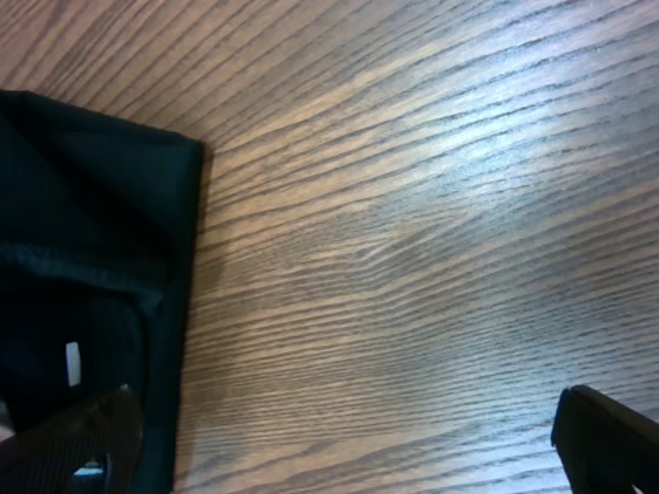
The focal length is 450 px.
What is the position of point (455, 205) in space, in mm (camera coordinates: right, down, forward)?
(53, -18, 185)

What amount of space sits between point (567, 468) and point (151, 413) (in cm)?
24.2

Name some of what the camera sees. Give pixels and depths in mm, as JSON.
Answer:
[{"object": "garment", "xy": [36, 218], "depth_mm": 209}]

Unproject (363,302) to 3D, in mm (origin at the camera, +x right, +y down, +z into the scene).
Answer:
(16, 26, 212)

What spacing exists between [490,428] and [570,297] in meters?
0.070

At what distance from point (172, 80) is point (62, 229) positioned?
0.094 m

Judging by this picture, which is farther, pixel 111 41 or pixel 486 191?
pixel 111 41

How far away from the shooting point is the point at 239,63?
0.218 meters

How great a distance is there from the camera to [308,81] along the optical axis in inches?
8.04

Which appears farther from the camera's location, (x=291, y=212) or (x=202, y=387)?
(x=202, y=387)

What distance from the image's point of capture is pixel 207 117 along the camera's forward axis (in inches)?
9.11

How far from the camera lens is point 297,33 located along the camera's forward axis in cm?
20.2

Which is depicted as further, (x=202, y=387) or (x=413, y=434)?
(x=202, y=387)

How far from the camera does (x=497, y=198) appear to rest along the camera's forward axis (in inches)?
6.99

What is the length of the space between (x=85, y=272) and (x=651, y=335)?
0.242m

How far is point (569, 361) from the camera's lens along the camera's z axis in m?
0.177

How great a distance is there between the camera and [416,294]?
200mm

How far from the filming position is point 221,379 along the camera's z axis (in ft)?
0.852
